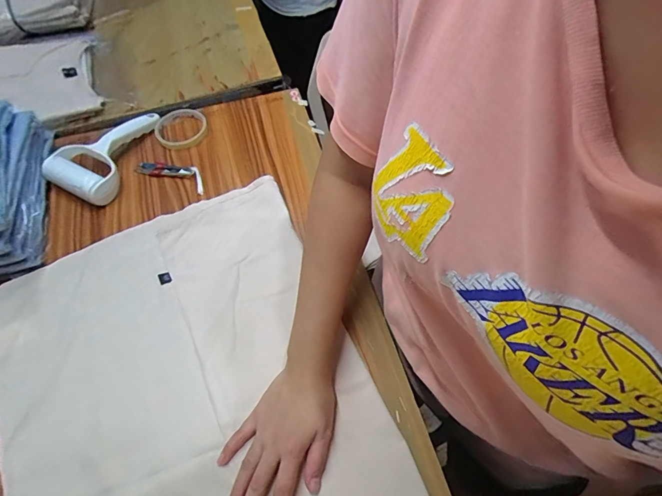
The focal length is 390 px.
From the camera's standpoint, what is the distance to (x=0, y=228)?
465 millimetres

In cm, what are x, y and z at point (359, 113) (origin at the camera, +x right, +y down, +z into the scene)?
(2.3, -10.8, 31.5)

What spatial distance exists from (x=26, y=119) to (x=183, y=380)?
0.474 meters

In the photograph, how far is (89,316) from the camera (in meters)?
0.499

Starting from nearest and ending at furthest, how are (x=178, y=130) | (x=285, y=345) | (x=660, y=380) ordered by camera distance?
(x=660, y=380) → (x=285, y=345) → (x=178, y=130)

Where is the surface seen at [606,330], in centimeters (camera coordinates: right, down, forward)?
(11.2, 3.4, 16.1)

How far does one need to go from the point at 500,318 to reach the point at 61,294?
54.4 centimetres

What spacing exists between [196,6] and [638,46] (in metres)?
0.998

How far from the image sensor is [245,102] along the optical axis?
718 millimetres

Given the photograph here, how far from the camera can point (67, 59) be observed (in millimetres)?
745

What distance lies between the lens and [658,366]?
14.8cm

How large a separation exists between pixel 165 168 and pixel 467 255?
557 mm

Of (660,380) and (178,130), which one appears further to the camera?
(178,130)

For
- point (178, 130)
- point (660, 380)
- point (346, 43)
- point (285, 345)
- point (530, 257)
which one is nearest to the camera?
point (660, 380)

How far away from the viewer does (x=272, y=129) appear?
0.678m

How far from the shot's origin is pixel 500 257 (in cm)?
19.4

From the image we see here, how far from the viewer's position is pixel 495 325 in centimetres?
20.2

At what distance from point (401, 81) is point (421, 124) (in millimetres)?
30

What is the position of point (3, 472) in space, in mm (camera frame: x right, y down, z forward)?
(-339, 232, 408)

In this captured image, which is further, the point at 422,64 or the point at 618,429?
the point at 422,64

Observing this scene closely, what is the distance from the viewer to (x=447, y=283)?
0.225 metres

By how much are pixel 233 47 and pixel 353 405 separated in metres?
0.716

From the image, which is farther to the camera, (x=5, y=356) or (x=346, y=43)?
(x=5, y=356)
